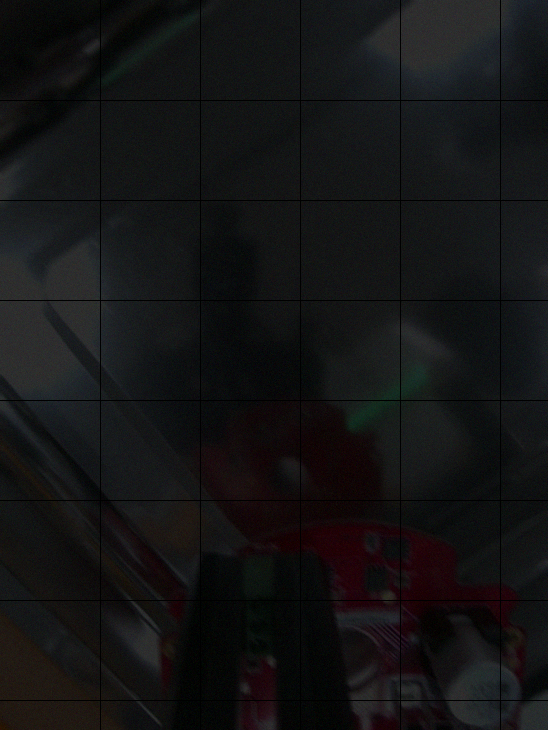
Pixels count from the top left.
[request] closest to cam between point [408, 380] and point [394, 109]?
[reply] point [394, 109]
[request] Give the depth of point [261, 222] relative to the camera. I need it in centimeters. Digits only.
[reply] 13.6
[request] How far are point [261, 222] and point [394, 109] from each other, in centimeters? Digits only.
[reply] 5.1
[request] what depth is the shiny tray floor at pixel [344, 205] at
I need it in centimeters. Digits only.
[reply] 13.8
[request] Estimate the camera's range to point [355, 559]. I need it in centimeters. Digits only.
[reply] 11.9
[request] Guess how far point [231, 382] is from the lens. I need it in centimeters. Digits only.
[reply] 14.7
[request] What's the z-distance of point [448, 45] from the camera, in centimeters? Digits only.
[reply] 13.0
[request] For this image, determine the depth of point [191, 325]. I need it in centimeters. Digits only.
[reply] 14.1
